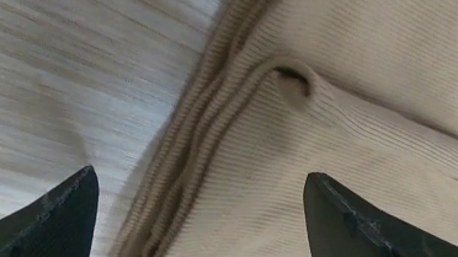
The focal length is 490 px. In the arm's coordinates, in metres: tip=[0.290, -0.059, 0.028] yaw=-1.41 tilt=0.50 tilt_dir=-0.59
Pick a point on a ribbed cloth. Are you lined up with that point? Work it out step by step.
Ribbed cloth: at (368, 62)
Where the gripper would land: (193, 161)
Error right in the picture ≈ 0.065 m
Error up in the picture ≈ 0.025 m
Picture right, in the arm's axes = (cos(yaw), sin(yaw)) = (cos(-1.41), sin(-1.41)) = (0.160, -0.987)
Picture up, in the arm's axes = (-sin(yaw), cos(yaw)) = (0.987, 0.160)
Move = error right × picture right + error up × picture up = 0.065 × (0.160, -0.987) + 0.025 × (0.987, 0.160) = (0.035, -0.060) m
Target = tip + move = (0.290, -0.059) + (0.035, -0.060) = (0.325, -0.119) m
Distance to move = √(0.035² + (-0.060)²) = 0.069 m
Lined up (within 0.02 m)? 0.069 ≥ 0.02, so no
